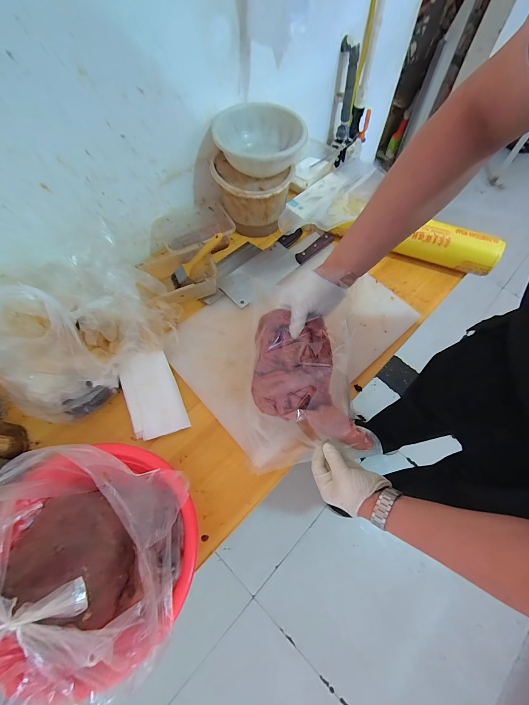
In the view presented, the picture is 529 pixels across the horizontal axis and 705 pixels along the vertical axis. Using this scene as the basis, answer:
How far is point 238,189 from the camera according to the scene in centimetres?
64.1

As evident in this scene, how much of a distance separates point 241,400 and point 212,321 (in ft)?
0.63

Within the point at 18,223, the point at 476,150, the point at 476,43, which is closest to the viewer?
the point at 476,150

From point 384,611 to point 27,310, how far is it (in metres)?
1.42

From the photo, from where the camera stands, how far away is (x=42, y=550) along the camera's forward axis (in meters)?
0.41

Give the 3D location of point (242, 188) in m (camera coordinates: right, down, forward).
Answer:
(-0.039, -0.345, 0.646)

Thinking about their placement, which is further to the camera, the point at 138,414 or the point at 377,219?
the point at 138,414

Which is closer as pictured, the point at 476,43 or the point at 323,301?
the point at 323,301

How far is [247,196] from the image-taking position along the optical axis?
64.7cm

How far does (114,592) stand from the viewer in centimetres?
39.8

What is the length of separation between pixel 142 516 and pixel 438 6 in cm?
245.7

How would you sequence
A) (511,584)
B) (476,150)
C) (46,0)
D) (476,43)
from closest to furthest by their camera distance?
1. (511,584)
2. (476,150)
3. (46,0)
4. (476,43)

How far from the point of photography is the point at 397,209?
0.39 meters

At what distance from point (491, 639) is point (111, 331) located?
1.61m

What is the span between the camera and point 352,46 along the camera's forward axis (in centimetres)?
79.9

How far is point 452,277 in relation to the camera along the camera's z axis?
27.39 inches

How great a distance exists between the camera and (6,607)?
0.983 feet

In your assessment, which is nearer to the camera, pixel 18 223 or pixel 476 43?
pixel 18 223

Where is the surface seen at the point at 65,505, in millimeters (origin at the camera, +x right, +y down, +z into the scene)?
(-301, 239, 438)

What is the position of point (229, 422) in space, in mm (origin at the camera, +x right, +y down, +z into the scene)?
(-61, 138, 531)

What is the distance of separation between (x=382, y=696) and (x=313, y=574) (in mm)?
407

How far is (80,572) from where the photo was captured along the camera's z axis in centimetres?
39.7

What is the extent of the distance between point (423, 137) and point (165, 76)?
453 mm
